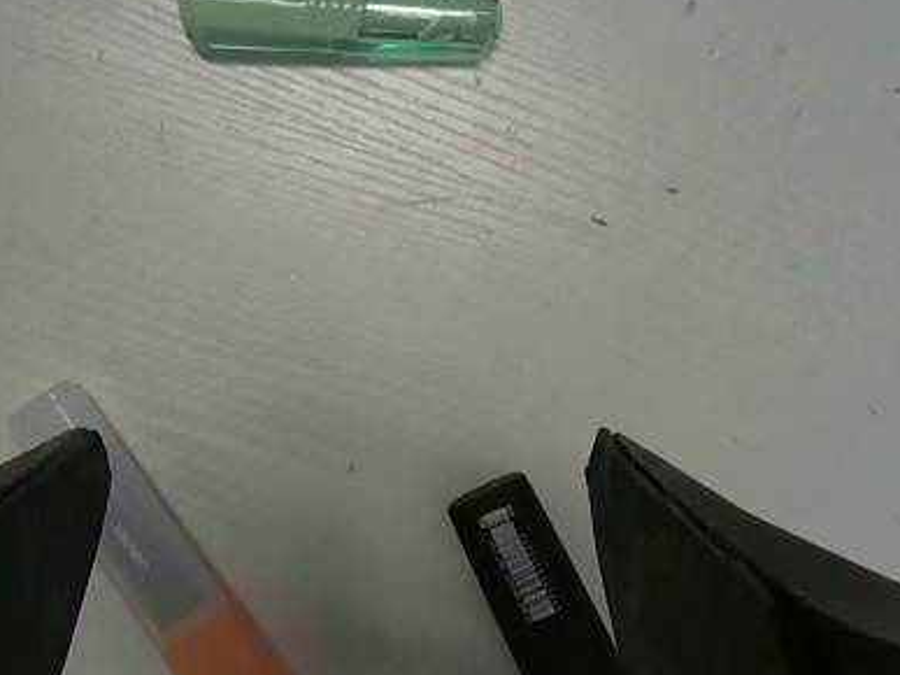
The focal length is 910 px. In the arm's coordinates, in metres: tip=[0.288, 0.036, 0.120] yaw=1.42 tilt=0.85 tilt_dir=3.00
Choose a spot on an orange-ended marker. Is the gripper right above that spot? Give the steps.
Orange-ended marker: pixel (210, 641)
Where the gripper would land: (366, 398)
Error right in the image ~ -0.042 m
Error up in the image ~ -0.065 m
Image right, in the arm's axes = (cos(yaw), sin(yaw)) = (cos(1.42), sin(1.42)) = (0.150, 0.989)
Image up, in the arm's axes = (-sin(yaw), cos(yaw)) = (-0.989, 0.150)
Move = error right * image right + error up * image up = -0.042 * (0.150, 0.989) + (-0.065) * (-0.989, 0.150) = (0.058, -0.051) m
Goal = tip + move = (0.288, 0.036) + (0.058, -0.051) = (0.346, -0.015) m
Length of the move = sqrt(0.058**2 + (-0.051)**2) = 0.077 m
Lined up (within 0.02 m)? 0.077 >= 0.02, so no
